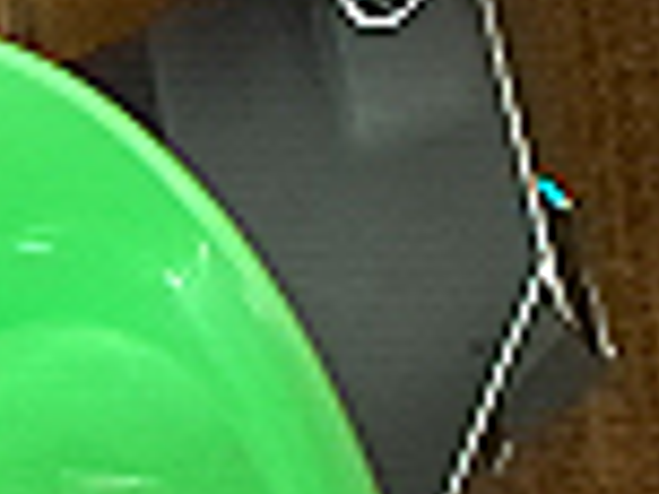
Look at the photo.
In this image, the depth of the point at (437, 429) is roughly 0.45 m.
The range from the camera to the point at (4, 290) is 0.17 m.
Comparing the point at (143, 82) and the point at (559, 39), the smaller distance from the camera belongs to the point at (143, 82).
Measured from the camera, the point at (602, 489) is 0.73 m away.
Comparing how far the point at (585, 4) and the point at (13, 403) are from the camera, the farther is the point at (585, 4).
